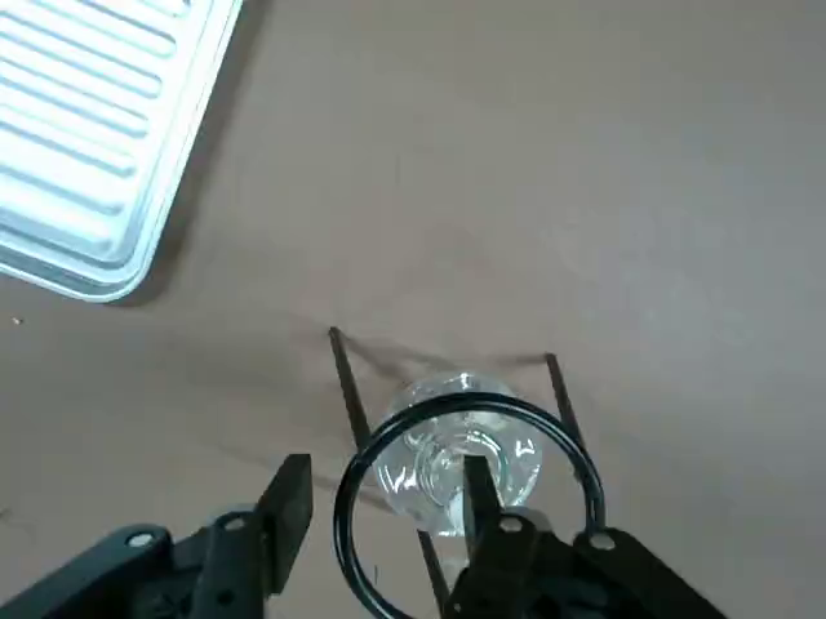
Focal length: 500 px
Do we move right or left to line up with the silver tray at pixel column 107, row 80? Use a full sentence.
Horizontally, the silver tray at pixel column 107, row 80 is offset from the gripper to the left.

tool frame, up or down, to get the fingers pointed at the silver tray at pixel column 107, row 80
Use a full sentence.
In gripper coordinates, the vertical direction toward the silver tray at pixel column 107, row 80 is up.

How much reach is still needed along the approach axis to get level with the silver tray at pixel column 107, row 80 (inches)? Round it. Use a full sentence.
The approach depth from the fingertips to the silver tray at pixel column 107, row 80 is about 4 in.

